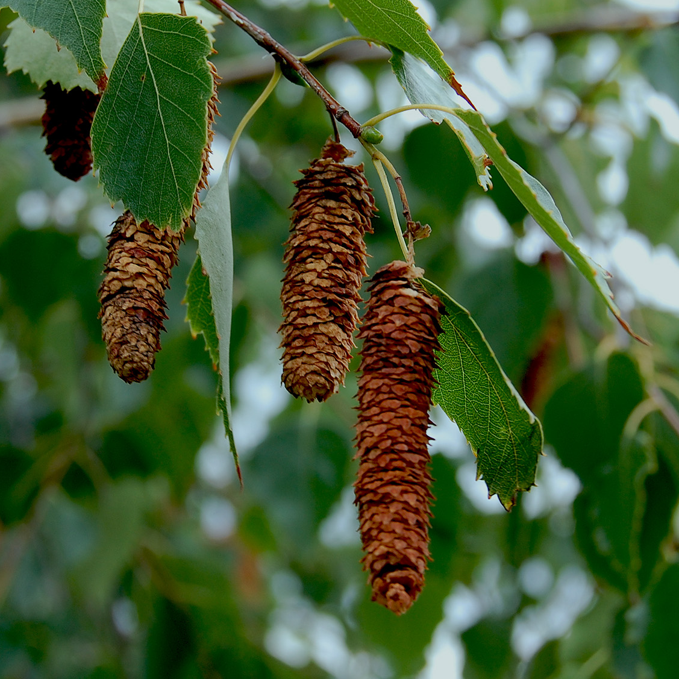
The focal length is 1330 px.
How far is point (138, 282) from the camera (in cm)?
13.3
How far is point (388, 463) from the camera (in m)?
0.13
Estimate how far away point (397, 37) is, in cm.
14.3
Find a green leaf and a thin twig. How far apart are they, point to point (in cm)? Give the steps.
Green leaf: pixel (219, 285), depth ≈ 13.4 cm
Thin twig: pixel (259, 39), depth ≈ 14.0 cm
Gap in the image plane ≈ 2.6 cm
Depth gap = 14.0 - 13.4 = 0.6 cm
Total distance = √(gap in the image plane² + depth gap²) = √(2.6² + 0.6²) = 2.7 cm
